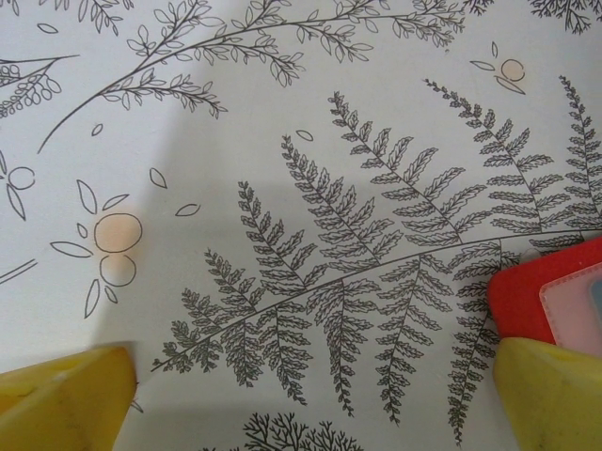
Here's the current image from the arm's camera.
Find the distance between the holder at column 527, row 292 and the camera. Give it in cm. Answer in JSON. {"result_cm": 9.5}
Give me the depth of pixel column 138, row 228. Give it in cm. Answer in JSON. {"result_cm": 9.9}
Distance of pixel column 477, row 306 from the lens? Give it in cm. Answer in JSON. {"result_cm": 10.3}
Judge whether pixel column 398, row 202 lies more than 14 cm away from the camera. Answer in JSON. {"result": false}
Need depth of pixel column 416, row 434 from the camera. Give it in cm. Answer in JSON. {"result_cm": 9.8}
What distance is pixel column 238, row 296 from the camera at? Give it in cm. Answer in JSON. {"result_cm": 9.9}
